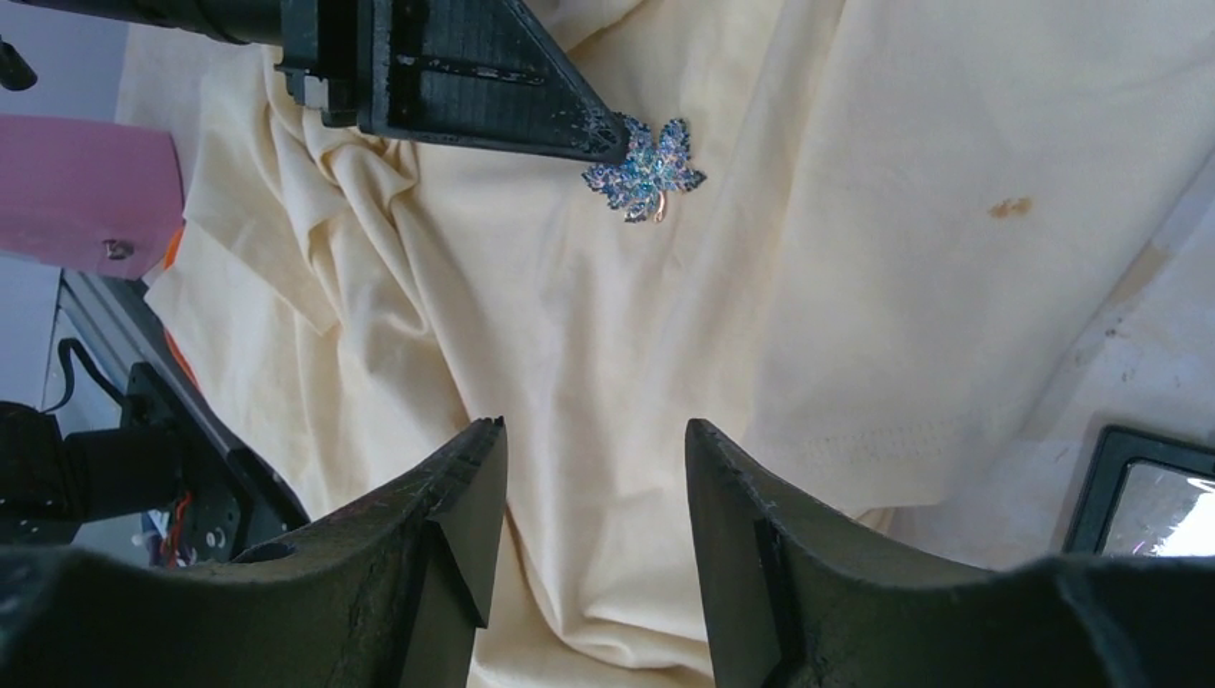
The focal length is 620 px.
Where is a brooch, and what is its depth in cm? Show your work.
Location: (635, 182)
Edges: (608, 201), (686, 123)
Span in the image = √((686 − 608)² + (201 − 123)²) = 110 px
Physical span ≈ 4.1 cm
Distance = focal length × physical span / span in the image = 620 × 4.1 / 110 = 23.1 cm
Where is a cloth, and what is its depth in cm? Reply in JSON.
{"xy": [950, 146], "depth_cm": 17.9}
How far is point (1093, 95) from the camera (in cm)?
16.1
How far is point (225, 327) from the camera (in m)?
0.351
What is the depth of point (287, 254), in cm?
32.5
